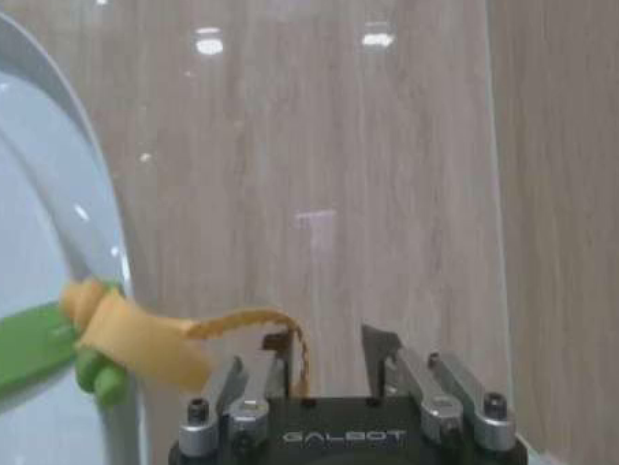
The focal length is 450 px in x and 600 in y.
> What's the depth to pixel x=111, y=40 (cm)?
59.2 cm
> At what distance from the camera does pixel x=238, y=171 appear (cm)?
59.9 cm
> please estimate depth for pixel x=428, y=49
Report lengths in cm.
61.0 cm
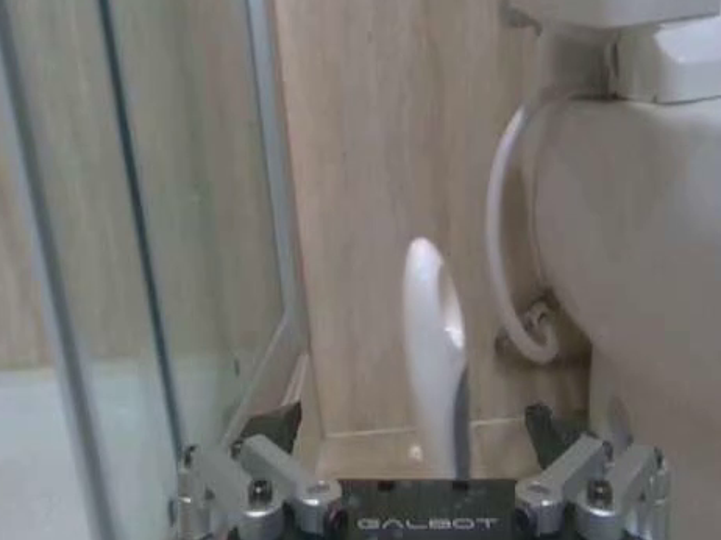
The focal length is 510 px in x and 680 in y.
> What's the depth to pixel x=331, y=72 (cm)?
75.0 cm
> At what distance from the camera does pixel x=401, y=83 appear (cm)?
73.5 cm
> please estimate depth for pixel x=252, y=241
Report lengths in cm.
73.0 cm
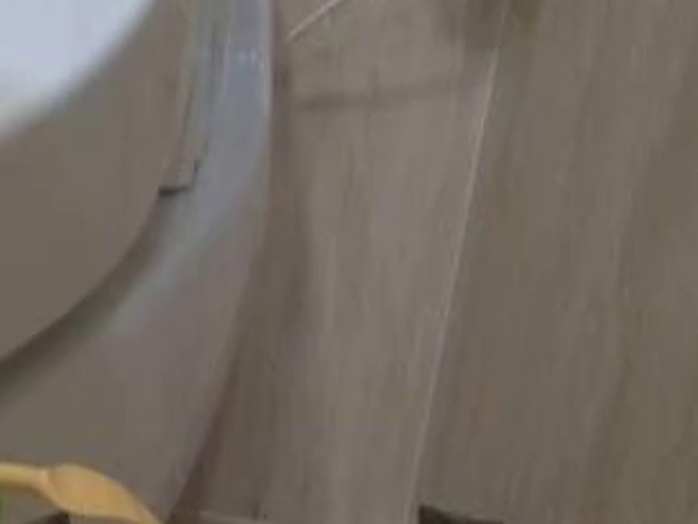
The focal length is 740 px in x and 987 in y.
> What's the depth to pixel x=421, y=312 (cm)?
81.3 cm
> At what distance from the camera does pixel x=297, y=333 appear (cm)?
80.4 cm
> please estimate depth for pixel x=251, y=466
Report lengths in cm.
82.6 cm
